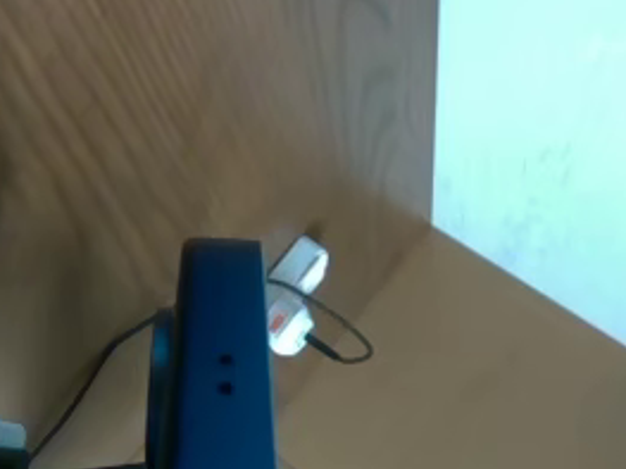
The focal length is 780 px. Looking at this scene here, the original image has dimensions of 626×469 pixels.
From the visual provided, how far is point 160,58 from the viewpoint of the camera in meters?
0.409

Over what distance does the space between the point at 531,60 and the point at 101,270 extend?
1.343ft

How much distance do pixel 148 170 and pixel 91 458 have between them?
30.8 centimetres

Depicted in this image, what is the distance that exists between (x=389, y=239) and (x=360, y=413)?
25.3 cm

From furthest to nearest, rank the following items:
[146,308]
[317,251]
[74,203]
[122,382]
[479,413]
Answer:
[479,413], [317,251], [122,382], [146,308], [74,203]

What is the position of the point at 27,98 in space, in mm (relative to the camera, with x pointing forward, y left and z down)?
(341, 129, -62)

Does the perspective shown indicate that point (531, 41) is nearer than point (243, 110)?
No

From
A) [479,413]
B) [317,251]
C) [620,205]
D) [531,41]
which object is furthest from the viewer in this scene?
[479,413]

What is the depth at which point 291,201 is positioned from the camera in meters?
0.682

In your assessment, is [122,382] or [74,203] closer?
[74,203]

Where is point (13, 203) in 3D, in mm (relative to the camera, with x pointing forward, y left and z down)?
(371, 150, -16)

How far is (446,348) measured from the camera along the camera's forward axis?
112.7 cm

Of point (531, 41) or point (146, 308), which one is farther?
point (531, 41)

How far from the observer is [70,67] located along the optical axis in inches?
13.96

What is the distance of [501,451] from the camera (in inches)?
41.87

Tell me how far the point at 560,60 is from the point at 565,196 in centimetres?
22.0

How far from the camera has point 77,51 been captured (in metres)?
0.353

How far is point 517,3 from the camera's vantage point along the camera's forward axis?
2.081 ft

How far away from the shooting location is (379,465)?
107.3cm

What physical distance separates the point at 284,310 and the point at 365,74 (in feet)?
0.714

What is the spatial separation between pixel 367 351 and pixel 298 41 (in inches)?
26.94

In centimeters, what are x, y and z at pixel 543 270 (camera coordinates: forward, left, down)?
(106.1, -29.5, 4.9)

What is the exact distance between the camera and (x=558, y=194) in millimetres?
856
